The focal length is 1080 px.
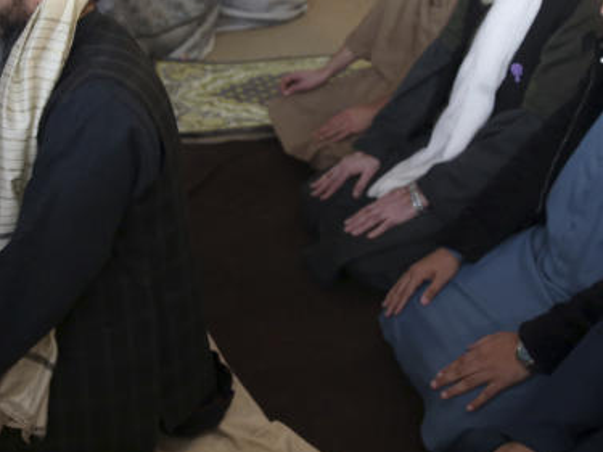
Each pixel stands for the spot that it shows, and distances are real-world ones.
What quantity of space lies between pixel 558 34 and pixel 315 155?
3.27 feet

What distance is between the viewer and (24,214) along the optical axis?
1.74 metres

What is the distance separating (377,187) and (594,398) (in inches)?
47.4

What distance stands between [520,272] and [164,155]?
941 millimetres

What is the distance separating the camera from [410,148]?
10.0ft

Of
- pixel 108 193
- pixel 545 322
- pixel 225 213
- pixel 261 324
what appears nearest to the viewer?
pixel 108 193

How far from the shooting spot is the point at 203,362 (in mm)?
2111

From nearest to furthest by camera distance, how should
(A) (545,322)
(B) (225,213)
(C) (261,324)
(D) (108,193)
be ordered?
1. (D) (108,193)
2. (A) (545,322)
3. (C) (261,324)
4. (B) (225,213)

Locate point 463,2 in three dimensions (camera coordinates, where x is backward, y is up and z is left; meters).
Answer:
(-3.03, 0.63, -0.46)

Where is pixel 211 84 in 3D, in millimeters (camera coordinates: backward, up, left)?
(-4054, 535, 340)

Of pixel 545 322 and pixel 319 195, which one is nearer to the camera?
pixel 545 322

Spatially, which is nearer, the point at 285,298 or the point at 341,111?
the point at 285,298

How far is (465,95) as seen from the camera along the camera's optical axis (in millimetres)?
2796

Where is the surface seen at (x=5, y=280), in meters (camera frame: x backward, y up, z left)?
(-1.76, -0.09, 0.48)

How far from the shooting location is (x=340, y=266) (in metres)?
2.78

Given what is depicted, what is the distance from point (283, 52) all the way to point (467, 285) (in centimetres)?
222

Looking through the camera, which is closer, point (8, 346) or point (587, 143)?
point (8, 346)

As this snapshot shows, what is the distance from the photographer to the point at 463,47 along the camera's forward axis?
3020mm

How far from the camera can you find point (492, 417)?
2084 millimetres

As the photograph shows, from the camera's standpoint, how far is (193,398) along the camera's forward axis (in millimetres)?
2100

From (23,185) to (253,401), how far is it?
2.53ft

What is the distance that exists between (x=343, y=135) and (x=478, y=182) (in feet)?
2.46

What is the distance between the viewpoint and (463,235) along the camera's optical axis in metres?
2.51
